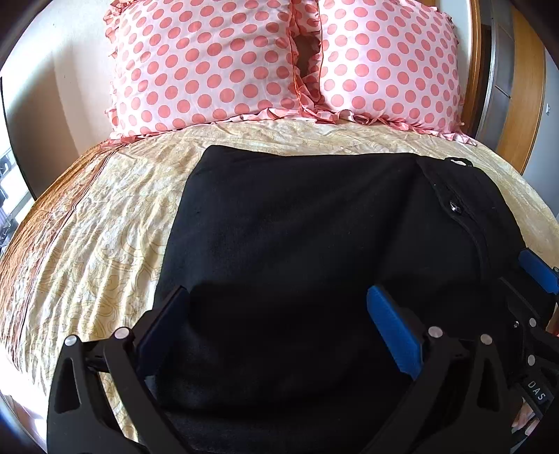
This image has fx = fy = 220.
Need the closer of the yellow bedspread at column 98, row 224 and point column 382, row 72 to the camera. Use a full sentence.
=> Between the yellow bedspread at column 98, row 224 and point column 382, row 72, the one closer to the camera is the yellow bedspread at column 98, row 224.
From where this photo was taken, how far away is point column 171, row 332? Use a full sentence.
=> The distance between the lens and point column 171, row 332 is 8.1 centimetres.
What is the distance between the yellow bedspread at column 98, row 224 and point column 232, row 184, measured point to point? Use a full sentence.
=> Between the yellow bedspread at column 98, row 224 and point column 232, row 184, the distance is 17.9 centimetres.
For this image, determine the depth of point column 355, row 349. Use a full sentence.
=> The camera's distance to point column 355, row 349 comes out to 8.7 centimetres.
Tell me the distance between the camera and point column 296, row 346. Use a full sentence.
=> Point column 296, row 346 has a depth from the camera of 9.1 centimetres.
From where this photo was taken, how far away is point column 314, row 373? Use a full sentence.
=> Measured from the camera, point column 314, row 373 is 8.2 centimetres away.
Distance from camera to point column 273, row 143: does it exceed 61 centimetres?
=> No.
